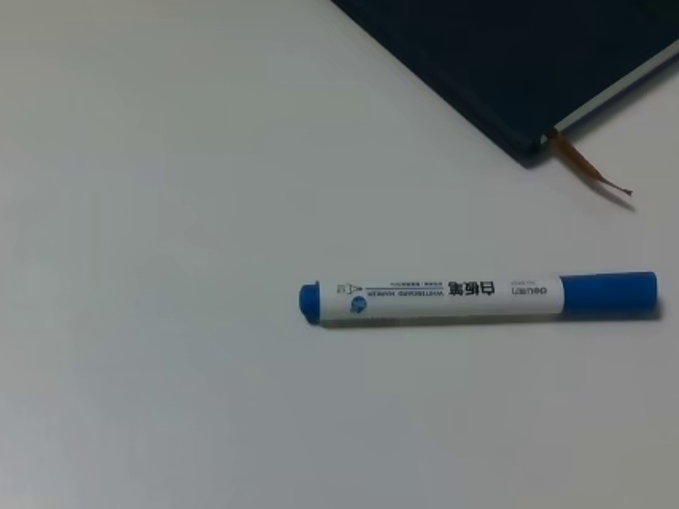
When the gripper slides sideways to push the notebook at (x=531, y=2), which side of the gripper trails, right or left, from the camera's view? Left
Would the horizontal pixel coordinate of the centre be larger than that of the notebook? No
